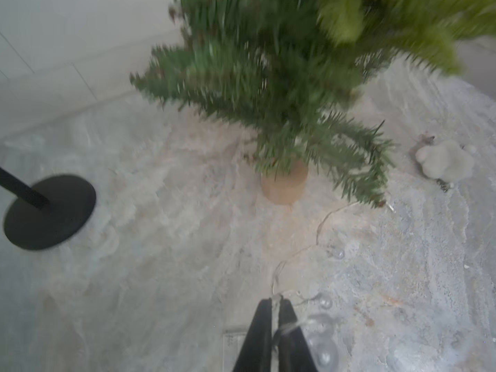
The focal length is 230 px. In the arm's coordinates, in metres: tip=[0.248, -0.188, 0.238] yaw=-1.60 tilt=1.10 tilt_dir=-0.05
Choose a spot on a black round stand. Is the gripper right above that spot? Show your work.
Black round stand: at (48, 211)
Spot straight below the gripper: (269, 337)
Offset right in the picture ≈ -0.324 m
Offset up in the picture ≈ 0.143 m
Picture right, in the arm's axes = (cos(yaw), sin(yaw)) = (cos(-1.60), sin(-1.60)) = (-0.029, -1.000)
Picture up, in the arm's axes = (-sin(yaw), cos(yaw)) = (1.000, -0.029)
Move = offset right × picture right + offset up × picture up = -0.324 × (-0.029, -1.000) + 0.143 × (1.000, -0.029) = (0.152, 0.320) m
Target = tip + move = (0.248, -0.188) + (0.152, 0.320) = (0.400, 0.132) m
Distance to move = √(0.152² + 0.320²) = 0.354 m
Lined up (within 0.02 m)? 0.354 ≥ 0.02, so no
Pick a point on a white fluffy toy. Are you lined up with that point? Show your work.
White fluffy toy: at (445, 164)
Spot straight below the gripper: (269, 337)
Offset right in the picture ≈ 0.308 m
Offset up in the picture ≈ 0.238 m
Picture right, in the arm's axes = (cos(yaw), sin(yaw)) = (cos(-1.60), sin(-1.60)) = (-0.029, -1.000)
Picture up, in the arm's axes = (-sin(yaw), cos(yaw)) = (1.000, -0.029)
Move = offset right × picture right + offset up × picture up = 0.308 × (-0.029, -1.000) + 0.238 × (1.000, -0.029) = (0.229, -0.315) m
Target = tip + move = (0.248, -0.188) + (0.229, -0.315) = (0.477, -0.503) m
Distance to move = √(0.229² + (-0.315)²) = 0.389 m
Lined up (within 0.02 m)? 0.389 ≥ 0.02, so no
